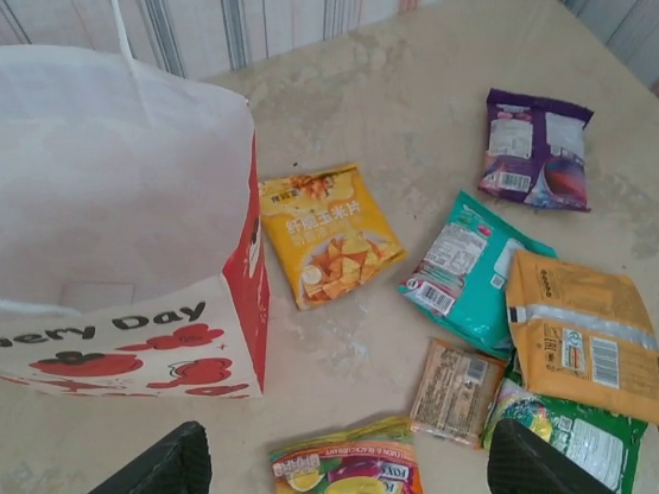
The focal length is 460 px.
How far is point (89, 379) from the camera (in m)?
0.30
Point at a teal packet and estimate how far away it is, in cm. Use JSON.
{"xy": [456, 285], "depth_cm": 46.9}
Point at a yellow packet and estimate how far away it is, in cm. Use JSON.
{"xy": [331, 236], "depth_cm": 50.0}
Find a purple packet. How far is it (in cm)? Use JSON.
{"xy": [534, 153], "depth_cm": 54.9}
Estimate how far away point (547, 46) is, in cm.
67.7
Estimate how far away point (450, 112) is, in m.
0.61
